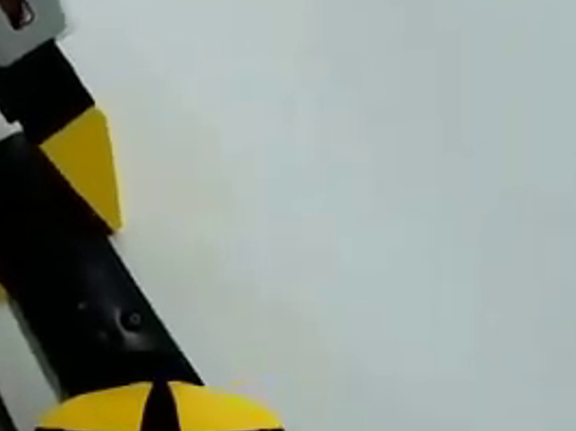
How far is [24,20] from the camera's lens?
97mm

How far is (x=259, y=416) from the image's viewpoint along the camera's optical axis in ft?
0.302

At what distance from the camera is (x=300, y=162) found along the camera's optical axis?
0.580 feet

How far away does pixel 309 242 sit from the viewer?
166 millimetres

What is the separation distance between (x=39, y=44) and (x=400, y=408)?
164mm

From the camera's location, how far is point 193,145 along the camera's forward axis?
0.566ft

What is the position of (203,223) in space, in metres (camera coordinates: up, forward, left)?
(-0.003, 0.162, 0.030)

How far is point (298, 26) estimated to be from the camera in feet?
0.668

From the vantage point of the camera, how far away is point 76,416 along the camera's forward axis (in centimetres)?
8.3

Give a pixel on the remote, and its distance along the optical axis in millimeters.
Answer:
(89, 287), 140 millimeters

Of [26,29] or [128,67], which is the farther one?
[128,67]

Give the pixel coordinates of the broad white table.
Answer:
(423, 93)

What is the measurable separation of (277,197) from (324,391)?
73mm

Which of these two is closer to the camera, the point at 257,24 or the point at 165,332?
the point at 165,332

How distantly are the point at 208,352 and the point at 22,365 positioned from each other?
6.5 centimetres

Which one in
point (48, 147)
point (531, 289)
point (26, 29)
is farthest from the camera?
point (531, 289)

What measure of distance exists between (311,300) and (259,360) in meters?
0.027

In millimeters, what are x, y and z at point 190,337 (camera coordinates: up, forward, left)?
(-41, 147, 31)

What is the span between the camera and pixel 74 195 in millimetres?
150
